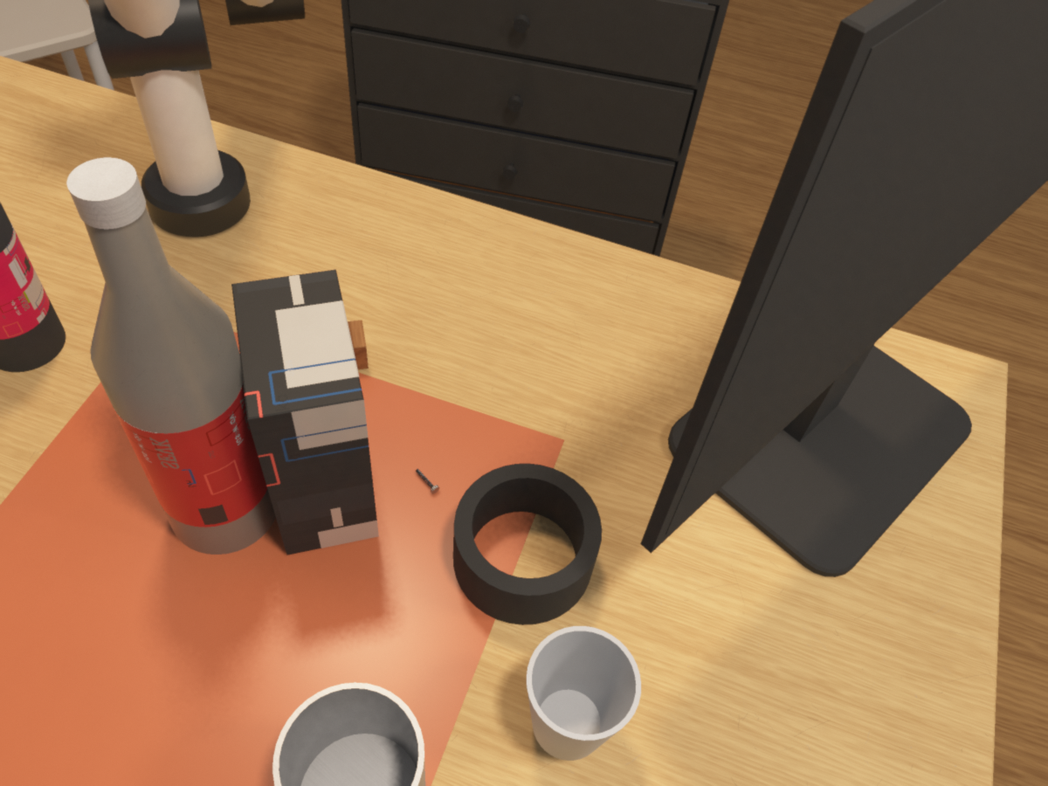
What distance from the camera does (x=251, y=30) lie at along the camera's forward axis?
251.8cm

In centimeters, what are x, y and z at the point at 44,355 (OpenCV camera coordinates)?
(-37.8, -2.9, 71.2)

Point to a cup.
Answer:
[581, 691]

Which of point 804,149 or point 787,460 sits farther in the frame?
point 787,460

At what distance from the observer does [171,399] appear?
48.9cm

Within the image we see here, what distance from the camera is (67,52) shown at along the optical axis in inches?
81.53

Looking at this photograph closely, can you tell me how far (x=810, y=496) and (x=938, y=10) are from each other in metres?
0.458

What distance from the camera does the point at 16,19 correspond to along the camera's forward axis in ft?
5.534

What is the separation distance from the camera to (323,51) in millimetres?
2485

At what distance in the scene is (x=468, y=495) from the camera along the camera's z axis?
2.033 feet

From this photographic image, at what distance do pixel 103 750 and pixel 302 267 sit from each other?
419 mm

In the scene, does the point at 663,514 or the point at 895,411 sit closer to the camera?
the point at 663,514

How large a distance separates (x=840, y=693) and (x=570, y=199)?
124.9cm

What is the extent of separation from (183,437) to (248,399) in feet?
0.149

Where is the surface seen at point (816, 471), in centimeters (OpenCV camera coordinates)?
(22.6, 6.1, 70.1)

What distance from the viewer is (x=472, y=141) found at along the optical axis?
5.419ft

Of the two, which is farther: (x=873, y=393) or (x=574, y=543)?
(x=873, y=393)

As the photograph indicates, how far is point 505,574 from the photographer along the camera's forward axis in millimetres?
587
